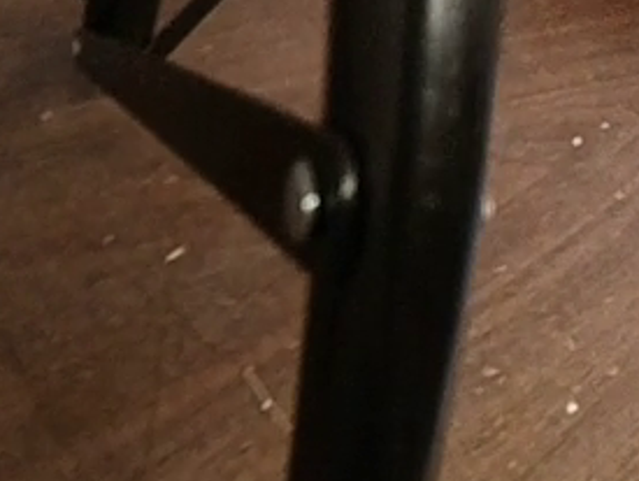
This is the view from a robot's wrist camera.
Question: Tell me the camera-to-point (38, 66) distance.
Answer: 0.217m

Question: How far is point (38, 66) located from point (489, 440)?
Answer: 0.165m

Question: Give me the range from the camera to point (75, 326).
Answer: 0.176m

